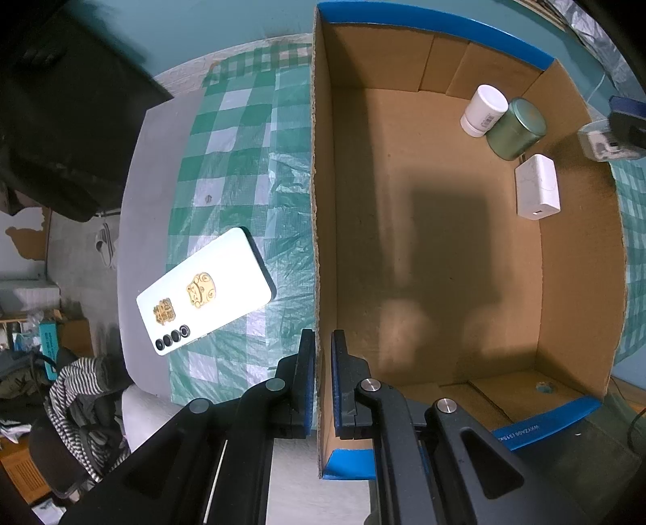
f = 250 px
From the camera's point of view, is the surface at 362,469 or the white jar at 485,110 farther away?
white jar at 485,110
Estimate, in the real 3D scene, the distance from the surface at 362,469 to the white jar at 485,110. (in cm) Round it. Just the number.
27
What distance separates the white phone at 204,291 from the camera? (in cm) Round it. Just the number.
21
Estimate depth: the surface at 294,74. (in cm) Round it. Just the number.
21
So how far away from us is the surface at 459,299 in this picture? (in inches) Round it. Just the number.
8
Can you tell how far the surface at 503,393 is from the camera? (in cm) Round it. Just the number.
14
